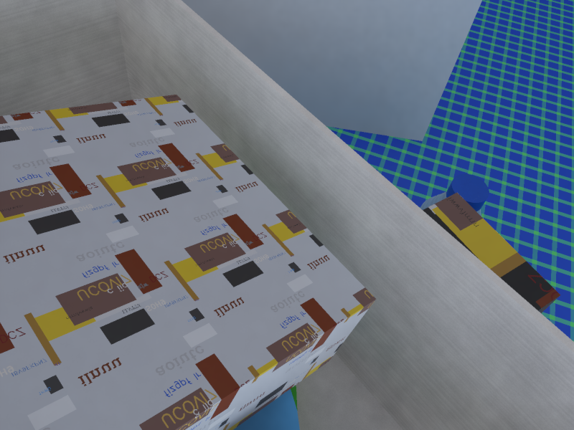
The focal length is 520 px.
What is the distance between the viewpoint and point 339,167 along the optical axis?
328 mm

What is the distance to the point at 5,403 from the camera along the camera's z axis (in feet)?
0.60

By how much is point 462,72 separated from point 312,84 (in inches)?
10.55

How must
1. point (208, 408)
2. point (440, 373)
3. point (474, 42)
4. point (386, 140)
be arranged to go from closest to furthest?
point (208, 408), point (440, 373), point (386, 140), point (474, 42)

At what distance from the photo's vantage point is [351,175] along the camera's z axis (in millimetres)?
321

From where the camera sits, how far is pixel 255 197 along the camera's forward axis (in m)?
0.31

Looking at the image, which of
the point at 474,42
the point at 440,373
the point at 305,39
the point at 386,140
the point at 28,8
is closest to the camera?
the point at 440,373

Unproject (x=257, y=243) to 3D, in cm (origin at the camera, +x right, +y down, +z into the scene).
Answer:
(-1.6, 1.5, 28.5)

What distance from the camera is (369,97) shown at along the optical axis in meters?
0.61

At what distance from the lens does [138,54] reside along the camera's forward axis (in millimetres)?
498

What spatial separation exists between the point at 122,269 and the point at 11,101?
32.6 centimetres

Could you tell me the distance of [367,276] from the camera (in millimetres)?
363

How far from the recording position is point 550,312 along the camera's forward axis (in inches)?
20.40

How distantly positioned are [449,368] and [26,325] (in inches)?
9.88

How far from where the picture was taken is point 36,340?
20.2 cm

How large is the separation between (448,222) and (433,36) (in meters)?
0.26

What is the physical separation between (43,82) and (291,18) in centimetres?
25.0

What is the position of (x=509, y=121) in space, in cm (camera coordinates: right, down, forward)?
(29.2, -12.3, 69.0)

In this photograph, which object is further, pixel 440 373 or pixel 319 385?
pixel 319 385

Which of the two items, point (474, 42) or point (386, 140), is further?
point (474, 42)

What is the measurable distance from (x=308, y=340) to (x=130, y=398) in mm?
87

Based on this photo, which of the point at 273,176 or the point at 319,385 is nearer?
the point at 273,176

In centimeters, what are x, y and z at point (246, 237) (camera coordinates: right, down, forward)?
(-2.2, 1.2, 28.5)
